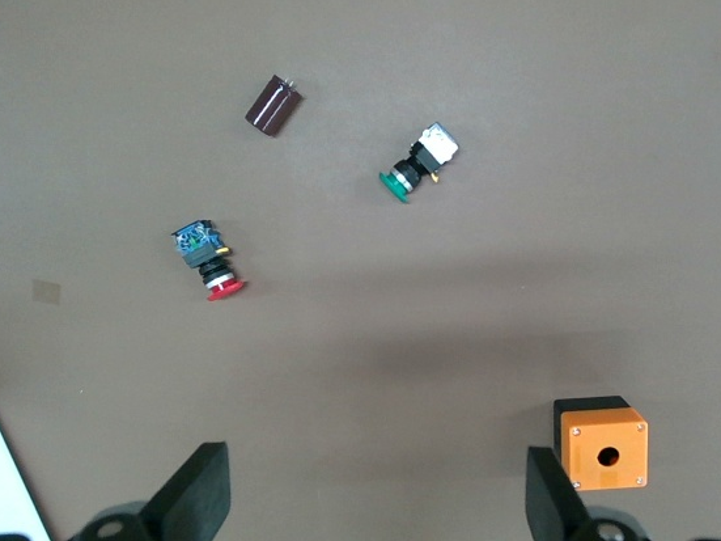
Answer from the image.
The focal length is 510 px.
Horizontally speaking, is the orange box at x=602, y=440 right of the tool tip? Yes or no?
Yes
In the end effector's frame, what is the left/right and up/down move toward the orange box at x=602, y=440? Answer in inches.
8 in to the right, 6 in down
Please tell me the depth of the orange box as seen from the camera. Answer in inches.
Approx. 20 in
